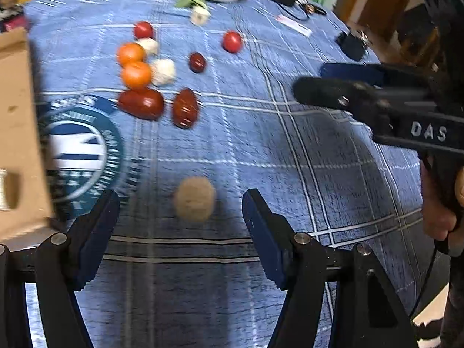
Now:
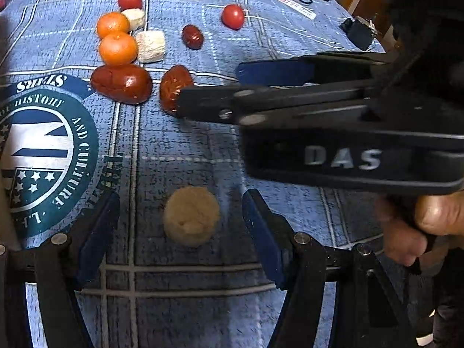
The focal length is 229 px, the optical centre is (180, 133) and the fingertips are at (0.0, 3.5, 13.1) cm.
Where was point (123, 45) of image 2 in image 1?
[141, 72]
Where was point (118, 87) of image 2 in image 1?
[138, 106]
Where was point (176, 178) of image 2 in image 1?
[184, 174]
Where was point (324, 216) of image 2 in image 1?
[306, 206]
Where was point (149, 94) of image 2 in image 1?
[162, 111]
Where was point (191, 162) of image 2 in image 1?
[195, 162]
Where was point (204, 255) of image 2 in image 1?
[205, 231]
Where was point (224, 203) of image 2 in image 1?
[221, 193]
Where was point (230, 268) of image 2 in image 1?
[226, 242]
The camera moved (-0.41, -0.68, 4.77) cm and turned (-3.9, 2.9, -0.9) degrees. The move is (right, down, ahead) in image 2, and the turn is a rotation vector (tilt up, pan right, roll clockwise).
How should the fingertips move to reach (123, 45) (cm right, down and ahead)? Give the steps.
Same point in image 1: (141, 72)
Lens distortion: small
Corrected for the turn = (141, 72) rotated by (3.9, -2.9, 0.9) degrees = (129, 54)
Disparity in y = 54 - 45 = 9 px, too small to triangulate
Depth by eye: about 17.5 cm
Right of the camera: about -4.7 cm
Down from the camera: about -7.3 cm
Offset = (right, down, depth) - fingertips = (-4.7, -7.3, 17.5) - (0.0, 3.5, 13.1) = (-4.7, -10.8, 4.4) cm
Between the fingers? no
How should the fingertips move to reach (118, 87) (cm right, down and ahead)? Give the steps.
Same point in image 1: (138, 106)
Lens distortion: small
Corrected for the turn = (138, 106) rotated by (3.9, -2.9, 0.9) degrees = (126, 89)
Disparity in x = 126 - 118 = 8 px, too small to triangulate
Depth by eye: about 15.0 cm
Right of the camera: about -4.2 cm
Down from the camera: about -3.1 cm
Offset = (right, down, depth) - fingertips = (-4.2, -3.1, 15.0) - (0.0, 3.5, 13.1) = (-4.2, -6.6, 1.9) cm
Between the fingers? no
